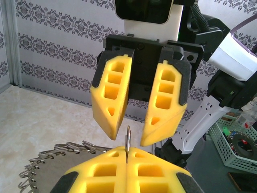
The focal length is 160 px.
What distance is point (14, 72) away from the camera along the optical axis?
0.773 m

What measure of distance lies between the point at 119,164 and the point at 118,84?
6.2 cm

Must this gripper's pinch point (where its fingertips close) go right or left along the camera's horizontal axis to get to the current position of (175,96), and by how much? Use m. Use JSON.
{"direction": "right", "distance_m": 0.035}

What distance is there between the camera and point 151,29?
0.482 feet

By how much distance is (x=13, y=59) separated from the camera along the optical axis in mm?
738

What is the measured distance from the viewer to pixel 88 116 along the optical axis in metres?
0.729

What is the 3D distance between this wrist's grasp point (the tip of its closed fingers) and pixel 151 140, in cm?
2.4

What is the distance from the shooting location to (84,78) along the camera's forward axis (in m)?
0.780

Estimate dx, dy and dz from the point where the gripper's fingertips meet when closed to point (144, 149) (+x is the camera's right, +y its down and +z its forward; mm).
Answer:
(77, 184, 565)

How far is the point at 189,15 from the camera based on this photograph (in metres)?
0.207

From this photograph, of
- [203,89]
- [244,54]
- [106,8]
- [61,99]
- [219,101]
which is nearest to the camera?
[244,54]

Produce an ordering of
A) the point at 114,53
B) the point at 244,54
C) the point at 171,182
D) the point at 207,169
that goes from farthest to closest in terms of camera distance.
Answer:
the point at 207,169, the point at 244,54, the point at 114,53, the point at 171,182

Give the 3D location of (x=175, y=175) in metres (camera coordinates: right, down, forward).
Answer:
(0.020, 0.031, 0.062)

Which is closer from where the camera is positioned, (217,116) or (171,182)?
(171,182)

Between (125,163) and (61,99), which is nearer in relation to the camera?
(125,163)

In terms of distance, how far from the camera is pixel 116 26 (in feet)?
2.104

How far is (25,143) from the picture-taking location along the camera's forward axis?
53.2 centimetres

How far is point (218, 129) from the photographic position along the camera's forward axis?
0.791m

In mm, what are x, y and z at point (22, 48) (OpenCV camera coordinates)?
(-481, -228, 728)

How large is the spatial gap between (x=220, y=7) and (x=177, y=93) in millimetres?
646

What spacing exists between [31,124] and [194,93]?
728 mm

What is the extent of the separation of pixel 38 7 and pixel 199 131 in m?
0.751

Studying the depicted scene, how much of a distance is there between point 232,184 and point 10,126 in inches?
34.86

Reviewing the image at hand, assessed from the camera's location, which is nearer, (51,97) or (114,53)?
(114,53)

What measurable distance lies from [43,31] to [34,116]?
36.6 cm

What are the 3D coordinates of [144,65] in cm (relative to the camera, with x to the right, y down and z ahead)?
(1.8, -3.2, 15.6)

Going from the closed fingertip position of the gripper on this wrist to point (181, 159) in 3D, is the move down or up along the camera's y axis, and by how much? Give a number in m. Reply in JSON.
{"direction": "down", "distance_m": 0.165}
